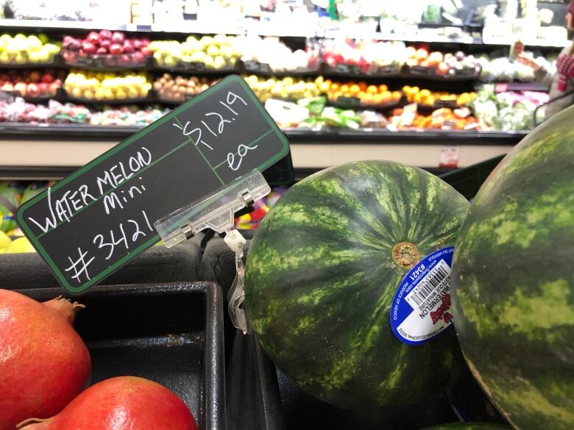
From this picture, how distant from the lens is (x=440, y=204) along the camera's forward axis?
59cm

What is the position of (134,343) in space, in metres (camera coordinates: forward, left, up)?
(0.75, 0.25, -0.21)

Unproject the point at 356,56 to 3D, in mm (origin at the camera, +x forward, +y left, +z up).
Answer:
(3117, -476, 1083)

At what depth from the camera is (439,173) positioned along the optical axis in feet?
9.76

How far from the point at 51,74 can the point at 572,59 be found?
3.43 meters

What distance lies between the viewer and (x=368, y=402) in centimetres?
54

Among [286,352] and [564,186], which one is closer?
[564,186]

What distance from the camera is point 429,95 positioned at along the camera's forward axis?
3326mm

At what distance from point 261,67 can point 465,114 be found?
1.49 meters

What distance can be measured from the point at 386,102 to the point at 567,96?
1.15 m

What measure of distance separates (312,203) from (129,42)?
2887mm

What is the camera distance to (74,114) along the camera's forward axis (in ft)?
9.51

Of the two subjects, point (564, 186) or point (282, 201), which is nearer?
point (564, 186)

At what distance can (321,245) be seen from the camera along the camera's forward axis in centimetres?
55

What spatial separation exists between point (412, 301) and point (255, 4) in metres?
3.01

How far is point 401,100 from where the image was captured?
3.33m

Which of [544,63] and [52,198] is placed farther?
[544,63]

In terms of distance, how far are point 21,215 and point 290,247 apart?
1.40 ft

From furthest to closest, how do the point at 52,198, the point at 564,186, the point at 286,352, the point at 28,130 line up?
the point at 28,130
the point at 52,198
the point at 286,352
the point at 564,186

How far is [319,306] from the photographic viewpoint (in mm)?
522

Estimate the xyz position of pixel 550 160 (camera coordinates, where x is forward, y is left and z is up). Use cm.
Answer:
(38, -22, 5)

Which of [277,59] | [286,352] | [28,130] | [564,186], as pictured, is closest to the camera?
[564,186]

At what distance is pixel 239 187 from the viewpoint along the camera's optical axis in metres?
0.71
